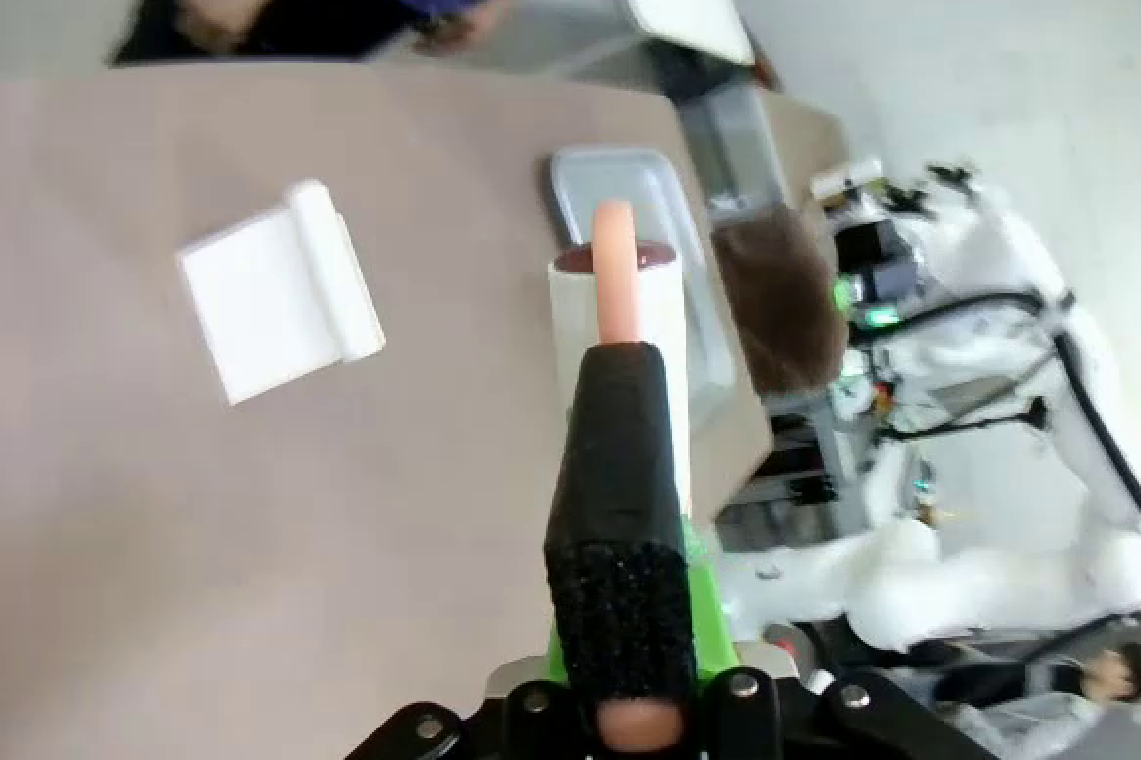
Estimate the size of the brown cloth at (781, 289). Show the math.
Physical size ≈ 15.9 cm
Opposite edges: (760, 213), (810, 389)
Size in the image = √((810 − 760)² + (389 − 213)²) = 183 px
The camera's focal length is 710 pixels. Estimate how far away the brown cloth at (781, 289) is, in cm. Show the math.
Distance from the camera = focal length × physical size ÷ size in the image = 710 × 15.9 ÷ 183 = 61.7 cm
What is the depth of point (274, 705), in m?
0.396
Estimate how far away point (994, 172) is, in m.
3.483
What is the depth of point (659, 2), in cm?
118.1
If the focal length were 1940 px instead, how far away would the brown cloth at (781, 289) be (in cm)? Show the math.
Distance from the camera = focal length × physical size ÷ size in the image = 1940 × 15.9 ÷ 183 = 168.6 cm
